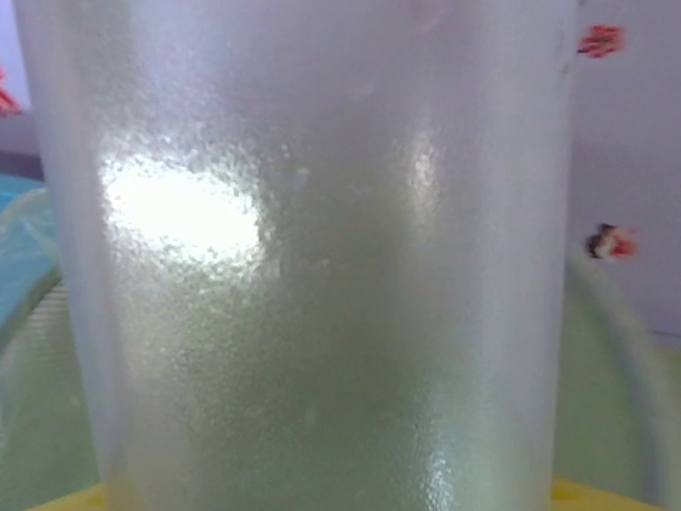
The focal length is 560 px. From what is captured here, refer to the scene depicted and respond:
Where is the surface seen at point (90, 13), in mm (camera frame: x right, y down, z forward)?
(-24, -23, 53)

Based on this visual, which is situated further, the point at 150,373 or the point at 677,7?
the point at 677,7

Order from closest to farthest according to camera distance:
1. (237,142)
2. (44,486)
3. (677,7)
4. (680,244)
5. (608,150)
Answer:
(237,142)
(44,486)
(677,7)
(608,150)
(680,244)

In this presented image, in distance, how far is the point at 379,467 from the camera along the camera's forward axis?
0.057 metres

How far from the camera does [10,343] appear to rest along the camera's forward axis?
0.735 feet

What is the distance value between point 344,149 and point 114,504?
0.160ft

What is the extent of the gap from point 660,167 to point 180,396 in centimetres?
40.5

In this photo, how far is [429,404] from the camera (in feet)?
0.188

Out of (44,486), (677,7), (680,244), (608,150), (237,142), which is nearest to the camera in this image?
(237,142)

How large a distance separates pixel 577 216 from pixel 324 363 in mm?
423

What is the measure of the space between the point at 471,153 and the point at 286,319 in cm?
2.5

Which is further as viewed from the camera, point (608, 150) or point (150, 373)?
point (608, 150)

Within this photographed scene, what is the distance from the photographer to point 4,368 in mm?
218

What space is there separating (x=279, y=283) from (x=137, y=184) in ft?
0.056

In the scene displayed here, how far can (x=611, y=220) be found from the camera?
429 mm

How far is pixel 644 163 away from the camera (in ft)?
1.254

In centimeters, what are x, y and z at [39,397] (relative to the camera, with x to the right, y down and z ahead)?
(-12.3, 5.8, 22.0)

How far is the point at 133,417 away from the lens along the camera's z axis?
5.9 cm

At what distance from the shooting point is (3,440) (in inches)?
8.33

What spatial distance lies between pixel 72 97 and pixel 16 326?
21.0cm

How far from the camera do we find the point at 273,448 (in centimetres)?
5.7

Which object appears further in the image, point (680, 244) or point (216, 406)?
point (680, 244)

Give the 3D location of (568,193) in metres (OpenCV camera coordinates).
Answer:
(0.170, -0.046, 0.420)
